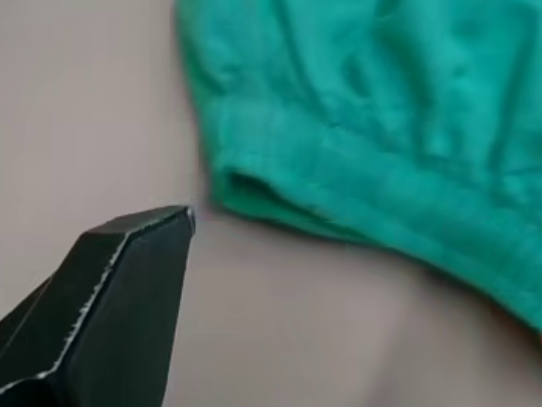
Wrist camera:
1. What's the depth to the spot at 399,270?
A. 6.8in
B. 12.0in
A
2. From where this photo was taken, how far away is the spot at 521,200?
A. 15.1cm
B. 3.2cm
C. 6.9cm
A
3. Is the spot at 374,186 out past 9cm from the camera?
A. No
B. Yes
B
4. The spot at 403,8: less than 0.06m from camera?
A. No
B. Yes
A
